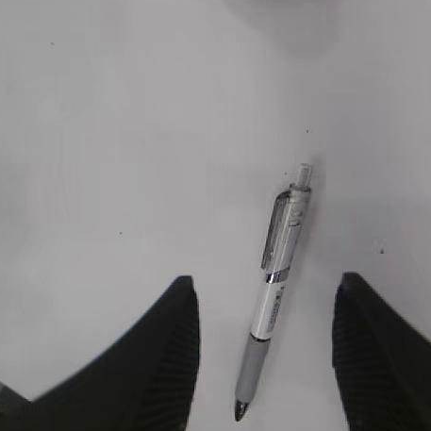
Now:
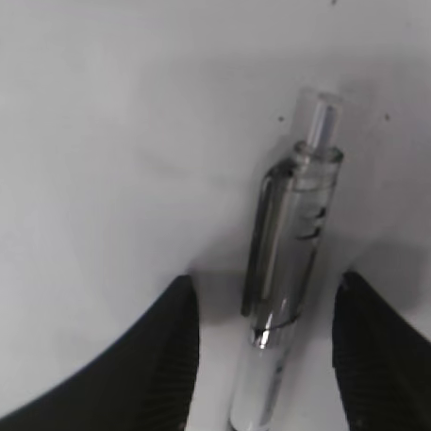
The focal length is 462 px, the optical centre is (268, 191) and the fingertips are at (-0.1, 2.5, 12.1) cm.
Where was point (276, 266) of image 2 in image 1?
[279, 239]
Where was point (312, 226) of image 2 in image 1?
[296, 220]
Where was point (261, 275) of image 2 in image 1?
[272, 244]
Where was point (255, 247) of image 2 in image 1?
[270, 231]
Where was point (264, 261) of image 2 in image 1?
[274, 237]
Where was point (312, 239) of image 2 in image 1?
[296, 226]
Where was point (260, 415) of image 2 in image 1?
[267, 324]
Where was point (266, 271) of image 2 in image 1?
[274, 243]
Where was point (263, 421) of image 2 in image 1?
[268, 329]
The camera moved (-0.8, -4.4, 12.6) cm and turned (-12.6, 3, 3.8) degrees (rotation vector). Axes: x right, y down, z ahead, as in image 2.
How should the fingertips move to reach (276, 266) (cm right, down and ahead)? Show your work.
Match in image 1: (279, 239)
Lens distortion: small
Without the rotation = (279, 239) rotated by (12.6, -3, -3.8) degrees = (254, 137)
Shift in y = 137 − 266 = -129 px
Pixels from centre = 137 − 191 = -54 px
Depth = (focal length × move down − pixels from centre × move ahead) ÷ shift = (462 × (-4.4) − (-54) × 12.6) ÷ (-129) = (-2032.8 − (-680.4)) ÷ (-129) = -1352.4 ÷ (-129) = 10.5 cm
Right of the camera = (x − centre x) × depth ÷ focal length = (276 − 268) × 10.5 ÷ 462 = 0.2 cm
Down from the camera = (y − centre y) × depth ÷ focal length = (266 − 191) × 10.5 ÷ 462 = 1.7 cm
From the fingertips = (right, down, depth) − fingertips = (0.2, 1.7, 10.5) − (-0.1, 2.5, 12.1) = (0.3, -0.8, -1.6) cm
If I closed now, would that point be between the fingertips? maybe
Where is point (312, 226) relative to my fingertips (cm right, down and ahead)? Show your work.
Match in image 1: (296, 220)
Lens distortion: small
Without the rotation = (296, 220) rotated by (12.6, -3, -3.8) degrees = (270, 117)
Shift in y = 117 − 226 = -109 px
Pixels from centre = 117 − 191 = -74 px
Depth = (focal length × move down − pixels from centre × move ahead) ÷ shift = (462 × (-4.4) − (-74) × 12.6) ÷ (-109) = (-2032.8 − (-932.4)) ÷ (-109) = -1100.4 ÷ (-109) = 10.1 cm
Right of the camera = (x − centre x) × depth ÷ focal length = (312 − 268) × 10.1 ÷ 462 = 1.0 cm
Down from the camera = (y − centre y) × depth ÷ focal length = (226 − 191) × 10.1 ÷ 462 = 0.8 cm
From the fingertips = (right, down, depth) − fingertips = (1.0, 0.8, 10.1) − (-0.1, 2.5, 12.1) = (1.1, -1.7, -2.0) cm
If I closed now, would that point be between the fingertips? no
